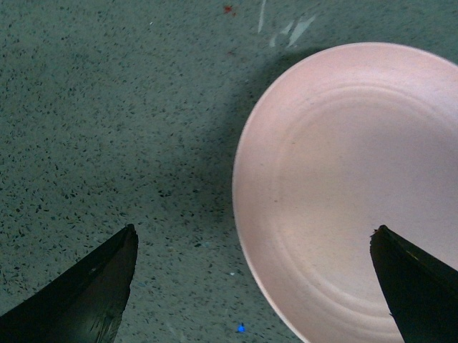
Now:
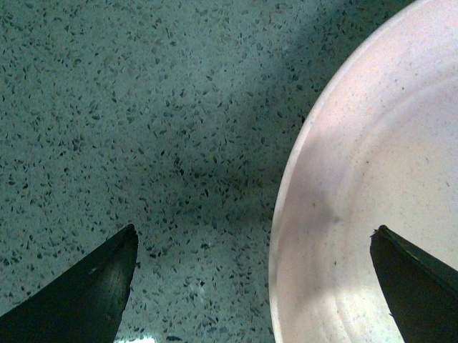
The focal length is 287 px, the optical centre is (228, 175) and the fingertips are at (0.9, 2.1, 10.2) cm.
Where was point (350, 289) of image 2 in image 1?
[285, 218]
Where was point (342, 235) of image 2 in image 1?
[279, 184]
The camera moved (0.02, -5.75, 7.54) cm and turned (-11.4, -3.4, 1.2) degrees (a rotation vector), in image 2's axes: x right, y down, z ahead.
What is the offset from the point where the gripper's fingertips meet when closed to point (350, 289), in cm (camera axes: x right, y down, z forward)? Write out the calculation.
In image 1: (285, 218)
Lens distortion: small
Without the rotation = (285, 218) rotated by (11.4, 3.4, -1.2) degrees = (303, 159)
Shift in y = 159 - 289 = -130 px
Pixels from centre = 159 - 175 = -16 px
Depth = (focal length * move down - pixels from centre * move ahead) / shift = (287 * (-5.75) - (-16) * 7.54) / (-130) = (-1650.25 - (-120.64)) / (-130) = -1529.61 / (-130) = 11.8 cm
Right of the camera = (x - centre x) * depth / focal length = (350 - 228) * 11.8 / 287 = 5.0 cm
Down from the camera = (y - centre y) * depth / focal length = (289 - 175) * 11.8 / 287 = 4.7 cm
From the fingertips = (right, down, depth) - fingertips = (5.0, 4.7, 11.8) - (0.9, 2.1, 10.2) = (4.1, 2.6, 1.6) cm
If I closed now, would that point be between the fingertips? no
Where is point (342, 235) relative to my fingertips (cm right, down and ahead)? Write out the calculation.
In image 1: (279, 184)
Lens distortion: small
Without the rotation = (279, 184) rotated by (11.4, 3.4, -1.2) degrees = (297, 125)
Shift in y = 125 - 235 = -110 px
Pixels from centre = 125 - 175 = -50 px
Depth = (focal length * move down - pixels from centre * move ahead) / shift = (287 * (-5.75) - (-50) * 7.54) / (-110) = (-1650.25 - (-377)) / (-110) = -1273.25 / (-110) = 11.6 cm
Right of the camera = (x - centre x) * depth / focal length = (342 - 228) * 11.6 / 287 = 4.6 cm
Down from the camera = (y - centre y) * depth / focal length = (235 - 175) * 11.6 / 287 = 2.4 cm
From the fingertips = (right, down, depth) - fingertips = (4.6, 2.4, 11.6) - (0.9, 2.1, 10.2) = (3.7, 0.3, 1.4) cm
If I closed now, would that point be between the fingertips? maybe
